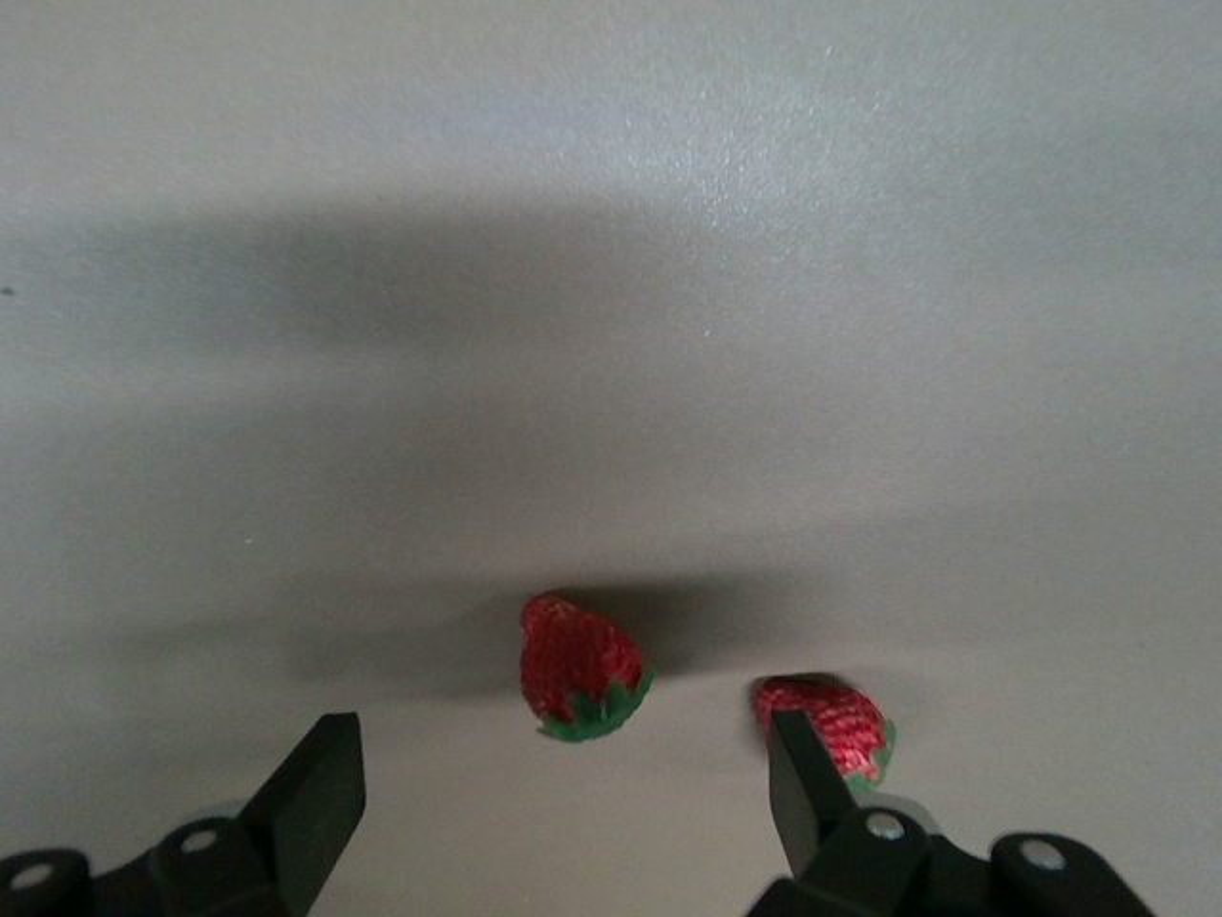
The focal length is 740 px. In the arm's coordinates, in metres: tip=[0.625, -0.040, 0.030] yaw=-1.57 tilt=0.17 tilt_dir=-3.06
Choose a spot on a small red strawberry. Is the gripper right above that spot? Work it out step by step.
Small red strawberry: at (860, 740)
Where the gripper would land: (568, 704)
Error right in the image ~ 0.073 m
Error up in the image ~ -0.016 m
Image right, in the arm's axes = (cos(yaw), sin(yaw)) = (cos(-1.57), sin(-1.57)) = (0.001, -1.000)
Image up, in the arm's axes = (-sin(yaw), cos(yaw)) = (1.000, 0.001)
Move = error right * image right + error up * image up = 0.073 * (0.001, -1.000) + (-0.016) * (1.000, 0.001) = (-0.016, -0.073) m
Goal = tip + move = (0.625, -0.040) + (-0.016, -0.073) = (0.609, -0.113) m
Length of the move = sqrt((-0.016)**2 + (-0.073)**2) = 0.075 m
Lined up (within 0.02 m)? 0.075 >= 0.02, so no
